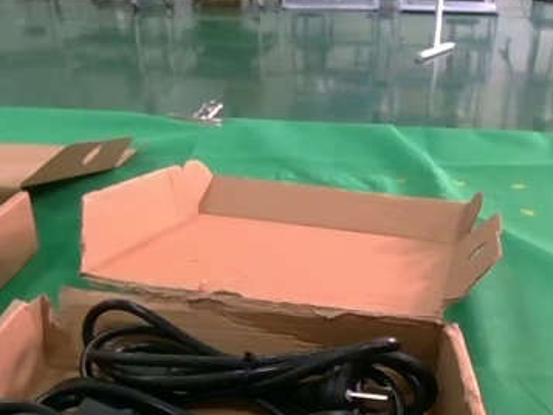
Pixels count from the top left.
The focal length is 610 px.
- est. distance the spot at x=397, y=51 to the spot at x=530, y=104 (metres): 1.10
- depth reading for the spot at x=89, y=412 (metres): 0.30
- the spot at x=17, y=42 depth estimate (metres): 4.35
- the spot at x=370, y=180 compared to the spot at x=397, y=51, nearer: spot at x=370, y=180
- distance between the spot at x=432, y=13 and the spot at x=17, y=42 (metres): 2.93
